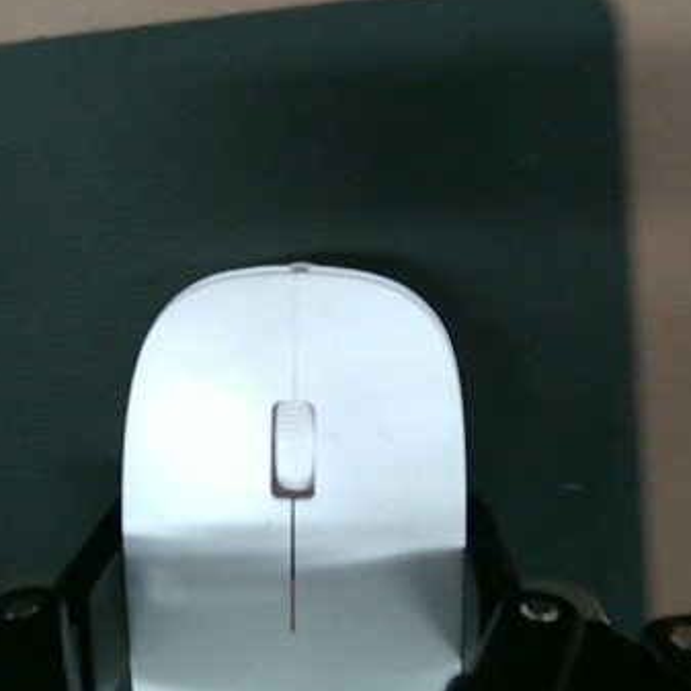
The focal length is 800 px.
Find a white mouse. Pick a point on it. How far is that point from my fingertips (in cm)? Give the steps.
Where the fingertips would meet: at (301, 561), depth ≈ 16.4 cm
White mouse: at (296, 468), depth ≈ 13.7 cm
Ahead = object depth − fingertip depth = 13.7 − 16.4 = -2.7 cm
Right of the fingertips ≈ 0.1 cm
Down from the fingertips ≈ -2.6 cm
Straight-line distance = √(ahead² + right² + down²) = √((-2.7)² + 0.1² + (-2.6)²) = 3.7 cm
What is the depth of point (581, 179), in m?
0.154
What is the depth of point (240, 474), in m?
0.137
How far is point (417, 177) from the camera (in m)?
0.154
